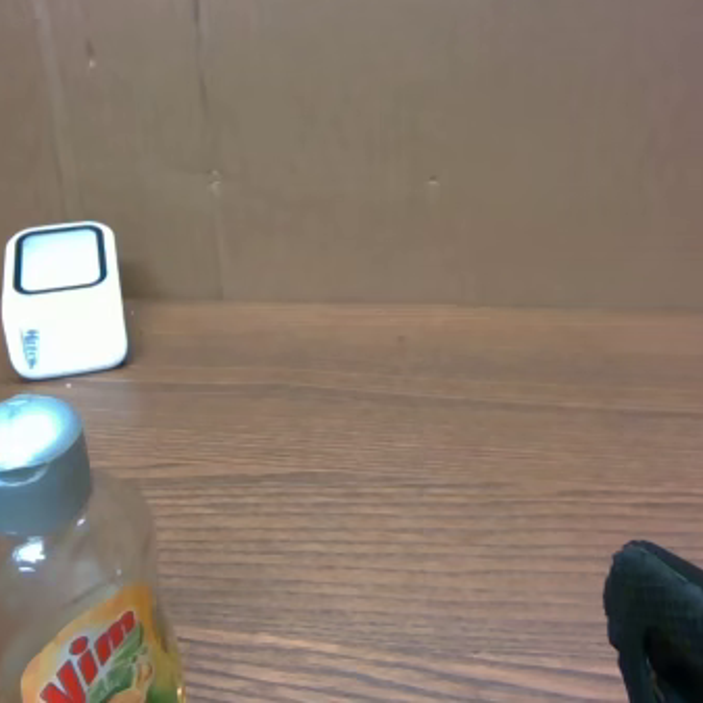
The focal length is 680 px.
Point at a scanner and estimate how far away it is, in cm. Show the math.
Location: (65, 295)
Opposite edges: (1, 308), (121, 292)
Apparent size = sqrt((121 - 1)^2 + (308 - 292)^2) = 121 px
Real size: about 9.0 cm
Depth = focal length * real size / apparent size = 680 * 9.0 / 121 = 50.6 cm
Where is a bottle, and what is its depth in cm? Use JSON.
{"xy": [59, 576], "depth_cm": 17.9}
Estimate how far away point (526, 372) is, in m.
0.507
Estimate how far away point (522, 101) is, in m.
0.534
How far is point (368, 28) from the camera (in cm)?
53.1
